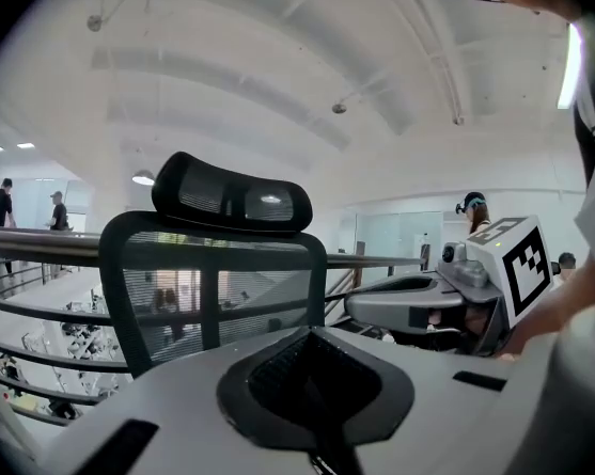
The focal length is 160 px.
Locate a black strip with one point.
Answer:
[329,459]

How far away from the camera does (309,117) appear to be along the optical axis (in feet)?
9.043

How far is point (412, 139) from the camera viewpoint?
234.9 centimetres

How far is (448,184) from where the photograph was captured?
76.47 inches

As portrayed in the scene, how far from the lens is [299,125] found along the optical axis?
298.7 cm

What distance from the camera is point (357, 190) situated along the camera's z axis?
3344 millimetres

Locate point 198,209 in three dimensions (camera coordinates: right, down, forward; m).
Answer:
(-0.205, -0.059, 0.306)

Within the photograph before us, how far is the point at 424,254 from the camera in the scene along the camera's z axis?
6.584 feet

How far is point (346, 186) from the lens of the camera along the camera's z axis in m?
3.560

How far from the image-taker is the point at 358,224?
4.728 metres

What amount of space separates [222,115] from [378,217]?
14.974ft

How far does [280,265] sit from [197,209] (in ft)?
0.782

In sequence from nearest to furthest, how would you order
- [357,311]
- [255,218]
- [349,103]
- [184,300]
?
[357,311] < [184,300] < [255,218] < [349,103]

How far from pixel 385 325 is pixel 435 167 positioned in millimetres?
3257

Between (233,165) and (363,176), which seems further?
(233,165)

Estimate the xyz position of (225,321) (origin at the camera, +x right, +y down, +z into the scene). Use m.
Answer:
(-0.169, 0.194, 0.333)

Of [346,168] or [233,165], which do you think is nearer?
[346,168]

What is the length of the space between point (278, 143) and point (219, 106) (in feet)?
5.049
